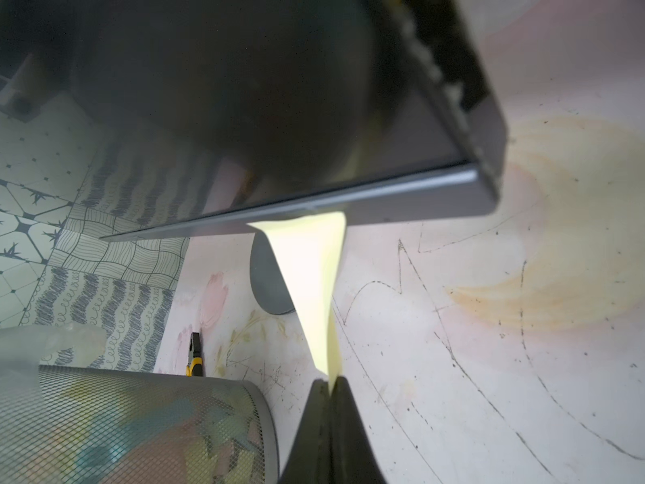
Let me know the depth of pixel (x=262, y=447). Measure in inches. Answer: 11.6 in.
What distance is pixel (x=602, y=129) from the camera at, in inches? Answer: 6.9 in.
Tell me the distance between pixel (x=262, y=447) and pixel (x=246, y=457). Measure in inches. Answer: 0.8 in.
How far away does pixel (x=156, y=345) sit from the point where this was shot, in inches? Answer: 28.3 in.
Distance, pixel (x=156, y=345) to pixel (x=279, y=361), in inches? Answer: 21.4 in.
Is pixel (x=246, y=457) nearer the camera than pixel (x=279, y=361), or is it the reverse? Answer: Pixel (x=246, y=457).
